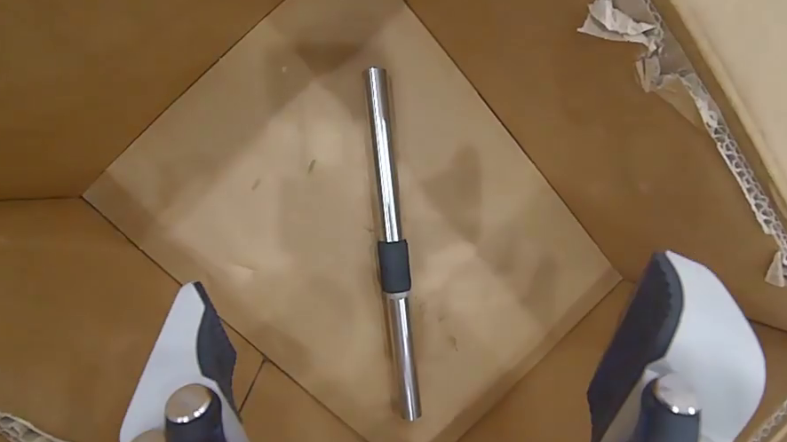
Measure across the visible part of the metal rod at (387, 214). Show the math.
True span ≈ 22.6 cm
Endpoints: (372, 66), (410, 420)
Span in the image = √((410 - 372)² + (420 - 66)²) = 356 px
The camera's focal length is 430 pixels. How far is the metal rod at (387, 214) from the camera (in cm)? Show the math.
Depth = focal length · true span / span in the image = 430 · 22.6 / 356 = 27.3 cm
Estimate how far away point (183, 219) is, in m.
0.253
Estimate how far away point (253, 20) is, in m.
0.237
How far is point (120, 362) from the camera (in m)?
0.170
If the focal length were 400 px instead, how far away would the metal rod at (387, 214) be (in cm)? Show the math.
Depth = focal length · true span / span in the image = 400 · 22.6 / 356 = 25.4 cm
